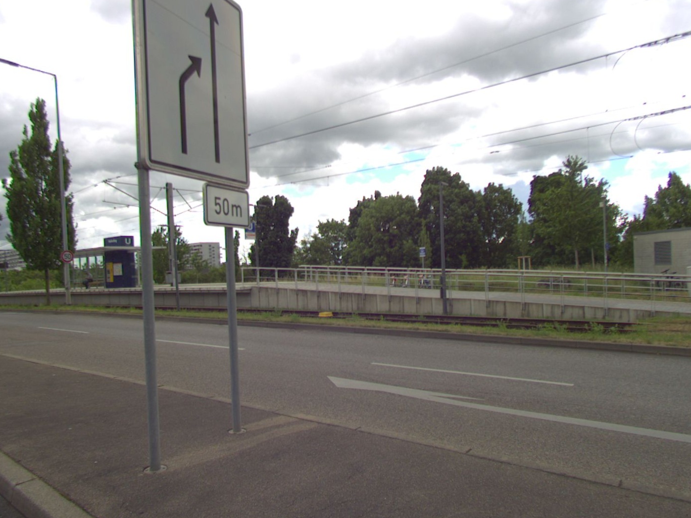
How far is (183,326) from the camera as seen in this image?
49.4 ft

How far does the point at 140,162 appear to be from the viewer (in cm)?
330

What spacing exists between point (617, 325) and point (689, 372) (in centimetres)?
725

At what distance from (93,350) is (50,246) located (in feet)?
58.4

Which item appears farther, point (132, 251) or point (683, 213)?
point (683, 213)

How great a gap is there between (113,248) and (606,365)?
30.9 m

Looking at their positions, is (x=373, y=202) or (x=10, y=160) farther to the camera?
(x=373, y=202)

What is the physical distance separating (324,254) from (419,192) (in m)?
11.6

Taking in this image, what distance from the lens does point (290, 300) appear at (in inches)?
883

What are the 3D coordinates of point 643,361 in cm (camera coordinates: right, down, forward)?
(469, 157, 803)

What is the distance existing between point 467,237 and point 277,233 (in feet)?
75.6

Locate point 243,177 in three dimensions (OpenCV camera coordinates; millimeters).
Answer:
(-901, -696, 4327)

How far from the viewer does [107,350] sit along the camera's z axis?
33.6 ft

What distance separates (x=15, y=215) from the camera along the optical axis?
24.3 metres

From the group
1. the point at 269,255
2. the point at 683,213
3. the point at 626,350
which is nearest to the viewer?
the point at 626,350

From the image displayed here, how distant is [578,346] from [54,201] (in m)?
25.1

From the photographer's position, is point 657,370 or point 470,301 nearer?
point 657,370

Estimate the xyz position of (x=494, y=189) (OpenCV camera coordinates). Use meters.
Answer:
(14.42, -6.54, 48.88)

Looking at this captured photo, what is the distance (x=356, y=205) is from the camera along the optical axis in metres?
51.6

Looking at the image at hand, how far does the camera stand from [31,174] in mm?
24532

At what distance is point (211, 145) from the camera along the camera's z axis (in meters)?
3.95

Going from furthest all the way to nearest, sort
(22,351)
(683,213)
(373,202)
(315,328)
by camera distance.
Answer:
(373,202) > (683,213) > (315,328) > (22,351)

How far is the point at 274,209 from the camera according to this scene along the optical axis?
5767 cm
